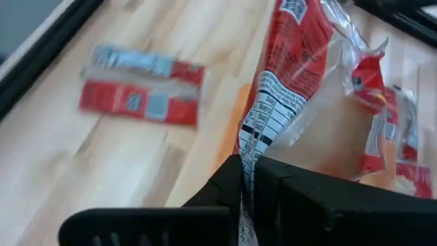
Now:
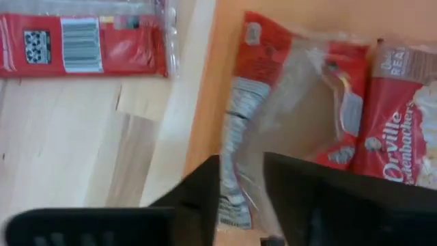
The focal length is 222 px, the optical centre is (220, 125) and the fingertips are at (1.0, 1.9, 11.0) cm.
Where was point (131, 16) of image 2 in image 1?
[185, 96]
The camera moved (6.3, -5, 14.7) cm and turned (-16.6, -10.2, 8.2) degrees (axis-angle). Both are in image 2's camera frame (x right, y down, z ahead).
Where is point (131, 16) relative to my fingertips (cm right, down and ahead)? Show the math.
In image 1: (185, 96)
Lens distortion: small
Without the rotation = (185, 96) rotated by (16.6, 10.2, -8.2) degrees = (215, 30)
Parallax in x = 215 − 131 = 84 px
Pixels from centre = 215 − 220 = -5 px
Depth = (focal length × move right − pixels from centre × move ahead) ÷ parallax = (222 × 6.3 − (-5) × 14.7) ÷ 84 = (1398.6 − (-73.5)) ÷ 84 = 1472.1 ÷ 84 = 17.5 cm
Right of the camera = (x − centre x) × depth ÷ focal length = (131 − 220) × 17.5 ÷ 222 = -7.0 cm
Down from the camera = (y − centre y) × depth ÷ focal length = (16 − 125) × 17.5 ÷ 222 = -8.6 cm
Offset = (right, down, depth) − fingertips = (-7.0, -8.6, 17.5) − (1.0, 1.9, 11.0) = (-8.0, -10.5, 6.5) cm
If I closed now, would that point be between the fingertips? no
